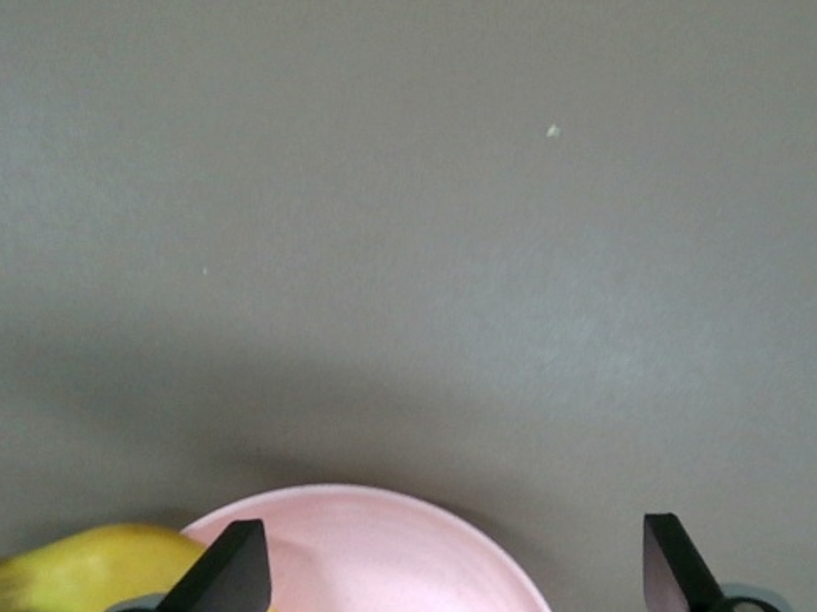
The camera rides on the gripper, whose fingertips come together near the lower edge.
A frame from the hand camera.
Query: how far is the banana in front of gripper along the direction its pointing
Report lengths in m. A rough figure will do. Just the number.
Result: 0.06
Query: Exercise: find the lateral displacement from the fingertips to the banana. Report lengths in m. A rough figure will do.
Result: 0.13 to the left
